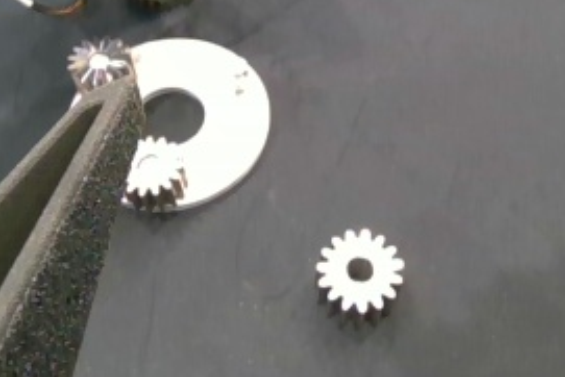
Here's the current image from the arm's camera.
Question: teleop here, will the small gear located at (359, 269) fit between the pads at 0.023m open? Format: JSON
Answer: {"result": false}

